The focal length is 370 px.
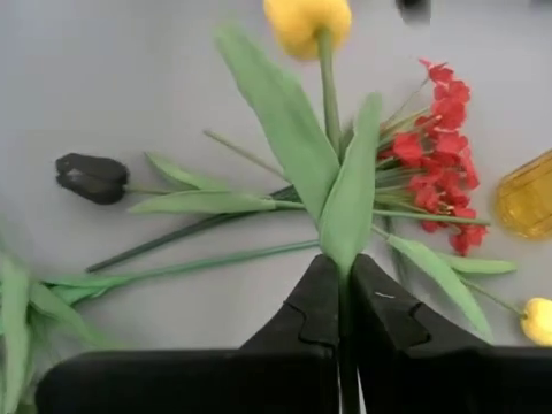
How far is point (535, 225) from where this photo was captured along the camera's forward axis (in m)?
0.300

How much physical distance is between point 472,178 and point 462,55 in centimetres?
17.1

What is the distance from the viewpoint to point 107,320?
26.6 centimetres

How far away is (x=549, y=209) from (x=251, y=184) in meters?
0.243

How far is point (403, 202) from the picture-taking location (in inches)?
12.05

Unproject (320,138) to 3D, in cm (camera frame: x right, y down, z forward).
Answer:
(1.4, -2.2, 12.0)

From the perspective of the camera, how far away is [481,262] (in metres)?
0.292

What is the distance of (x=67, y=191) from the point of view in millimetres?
301

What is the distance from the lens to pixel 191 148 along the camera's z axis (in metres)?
0.324

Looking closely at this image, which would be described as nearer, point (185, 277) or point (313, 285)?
point (313, 285)

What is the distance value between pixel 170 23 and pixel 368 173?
1.105 ft

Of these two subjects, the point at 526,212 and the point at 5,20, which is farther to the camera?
the point at 5,20

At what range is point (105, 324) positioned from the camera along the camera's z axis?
26.5 centimetres

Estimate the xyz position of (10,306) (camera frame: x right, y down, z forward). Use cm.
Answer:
(-16.3, 6.2, 24.5)

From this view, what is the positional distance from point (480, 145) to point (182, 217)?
28.5 centimetres

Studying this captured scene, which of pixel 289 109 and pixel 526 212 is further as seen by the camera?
pixel 526 212

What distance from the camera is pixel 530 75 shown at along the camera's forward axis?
1.298ft
